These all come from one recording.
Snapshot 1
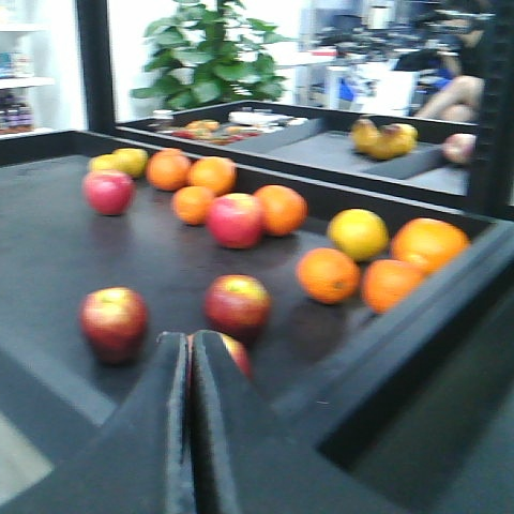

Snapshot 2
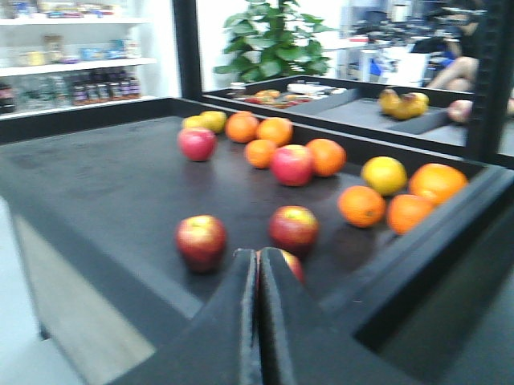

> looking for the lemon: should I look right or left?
right
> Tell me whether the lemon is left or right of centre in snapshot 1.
right
